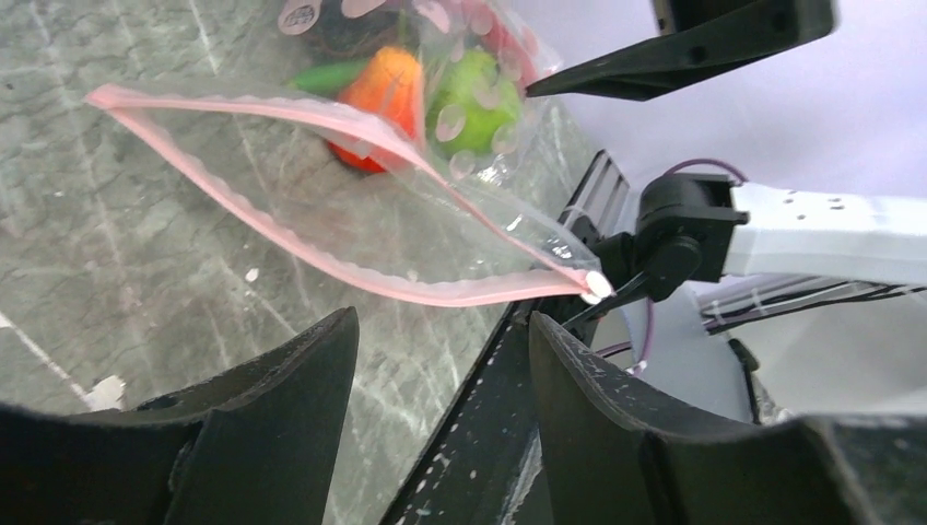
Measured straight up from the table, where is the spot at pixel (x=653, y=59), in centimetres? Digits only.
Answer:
18.2
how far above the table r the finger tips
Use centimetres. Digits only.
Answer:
11.8
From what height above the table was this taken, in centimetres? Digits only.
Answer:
22.2
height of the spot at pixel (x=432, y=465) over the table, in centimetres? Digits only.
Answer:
0.0
